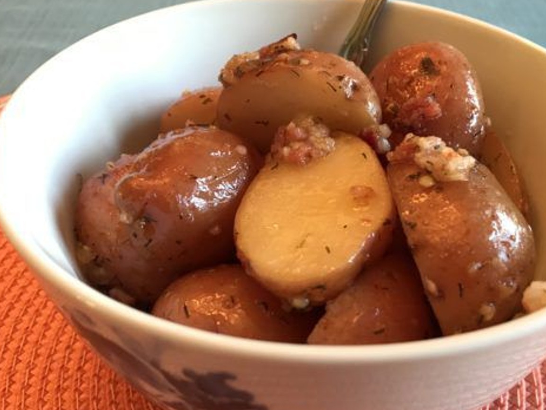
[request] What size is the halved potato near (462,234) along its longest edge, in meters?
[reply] about 0.048 m
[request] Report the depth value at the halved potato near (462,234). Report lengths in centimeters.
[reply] about 26.6 cm
